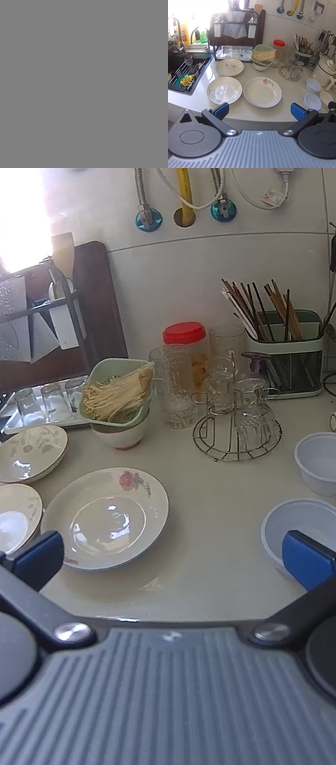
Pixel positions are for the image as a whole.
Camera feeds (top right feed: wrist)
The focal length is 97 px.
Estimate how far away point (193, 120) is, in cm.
6.5
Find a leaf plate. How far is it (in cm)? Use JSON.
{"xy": [230, 67], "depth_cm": 63.1}
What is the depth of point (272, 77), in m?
0.63
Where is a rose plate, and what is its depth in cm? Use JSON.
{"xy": [262, 92], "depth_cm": 52.1}
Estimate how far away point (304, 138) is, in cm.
5.0
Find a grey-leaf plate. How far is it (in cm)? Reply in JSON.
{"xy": [224, 90], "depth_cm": 48.7}
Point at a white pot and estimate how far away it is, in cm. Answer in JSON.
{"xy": [325, 71], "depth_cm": 56.7}
